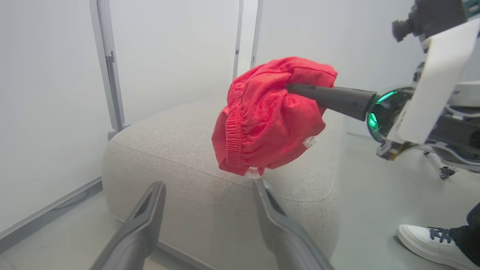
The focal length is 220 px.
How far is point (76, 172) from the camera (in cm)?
73.2
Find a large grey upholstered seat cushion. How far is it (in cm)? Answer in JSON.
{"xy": [160, 150], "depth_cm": 45.1}
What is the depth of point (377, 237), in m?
0.667
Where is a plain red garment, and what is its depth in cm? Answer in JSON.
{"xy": [270, 117], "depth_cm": 20.4}
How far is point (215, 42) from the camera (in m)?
1.283
